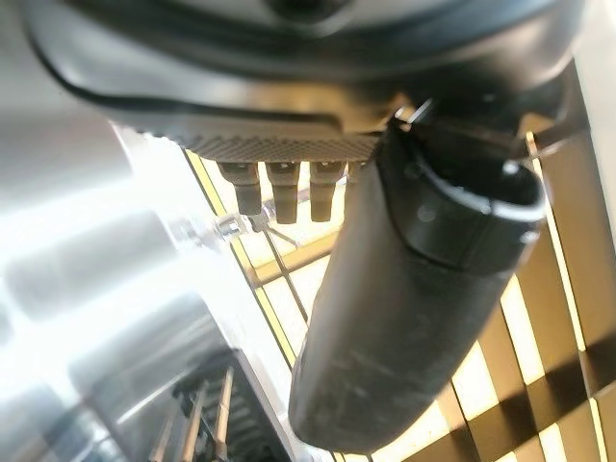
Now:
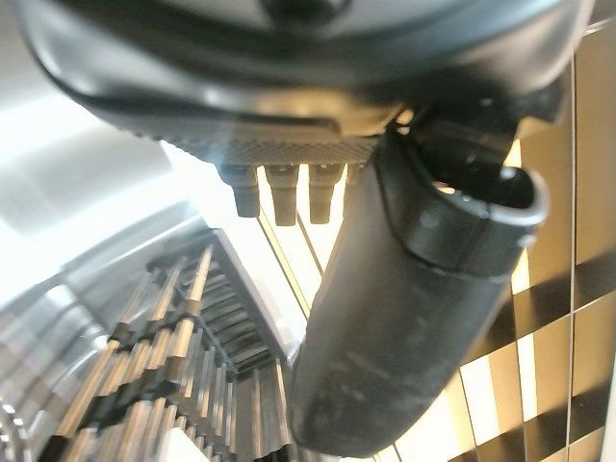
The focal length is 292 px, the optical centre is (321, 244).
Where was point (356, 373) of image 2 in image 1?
on the gripper
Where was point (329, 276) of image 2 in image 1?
on the gripper
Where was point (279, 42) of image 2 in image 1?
on the gripper
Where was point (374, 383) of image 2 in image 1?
on the gripper
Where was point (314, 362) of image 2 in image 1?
on the gripper
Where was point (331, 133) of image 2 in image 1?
on the gripper
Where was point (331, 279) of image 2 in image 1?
on the gripper
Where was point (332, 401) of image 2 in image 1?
on the gripper
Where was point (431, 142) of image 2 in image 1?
on the gripper
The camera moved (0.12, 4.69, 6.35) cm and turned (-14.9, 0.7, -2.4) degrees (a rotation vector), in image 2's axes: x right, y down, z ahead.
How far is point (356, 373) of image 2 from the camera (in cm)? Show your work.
Match in image 1: it moves with the camera, so can't triangulate
Depth: about 6.2 cm
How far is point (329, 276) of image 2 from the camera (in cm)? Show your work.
Match in image 1: it moves with the camera, so can't triangulate
Depth: about 6.7 cm
